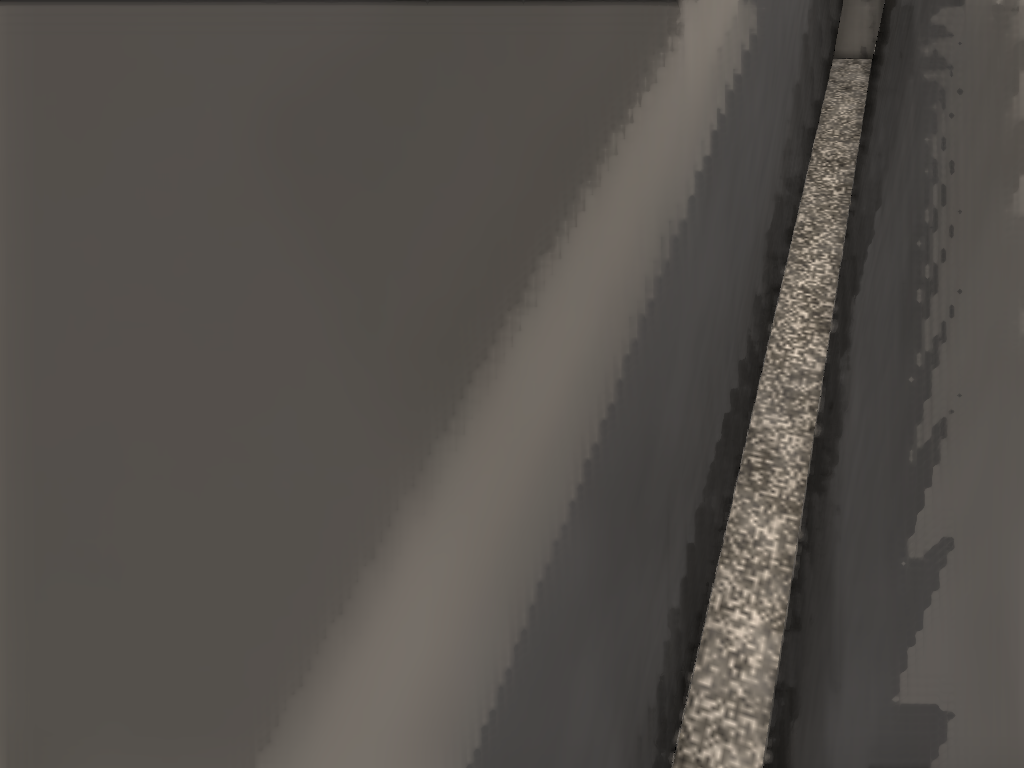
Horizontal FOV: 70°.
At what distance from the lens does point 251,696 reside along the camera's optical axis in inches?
3.00

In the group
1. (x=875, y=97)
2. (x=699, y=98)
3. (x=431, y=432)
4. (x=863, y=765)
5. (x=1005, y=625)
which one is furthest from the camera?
(x=875, y=97)

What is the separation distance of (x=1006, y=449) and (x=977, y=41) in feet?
0.861

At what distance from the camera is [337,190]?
0.244 ft

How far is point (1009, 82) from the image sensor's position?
0.867ft

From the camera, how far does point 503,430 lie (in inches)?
5.18

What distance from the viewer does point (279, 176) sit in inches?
2.60

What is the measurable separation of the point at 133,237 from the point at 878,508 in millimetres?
394

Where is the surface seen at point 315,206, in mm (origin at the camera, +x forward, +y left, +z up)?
(71, 19, 17)

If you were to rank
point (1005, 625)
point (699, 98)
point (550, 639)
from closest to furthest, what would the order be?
1. point (1005, 625)
2. point (550, 639)
3. point (699, 98)

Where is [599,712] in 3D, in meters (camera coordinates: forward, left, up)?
(0.292, -0.035, -0.131)

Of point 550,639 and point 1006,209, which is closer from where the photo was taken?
point 550,639

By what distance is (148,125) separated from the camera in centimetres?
5.3

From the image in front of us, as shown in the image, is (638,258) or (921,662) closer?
(638,258)

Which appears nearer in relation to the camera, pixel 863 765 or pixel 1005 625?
pixel 1005 625

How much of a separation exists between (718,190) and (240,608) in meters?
0.315

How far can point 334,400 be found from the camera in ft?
0.264

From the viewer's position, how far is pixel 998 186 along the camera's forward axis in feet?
0.820

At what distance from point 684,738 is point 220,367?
0.952 m

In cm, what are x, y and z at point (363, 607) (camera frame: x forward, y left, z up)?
(9.5, 1.9, -2.9)

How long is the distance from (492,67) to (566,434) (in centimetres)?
9.1

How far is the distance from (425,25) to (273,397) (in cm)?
4.6

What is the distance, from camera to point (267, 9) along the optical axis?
2.40 inches
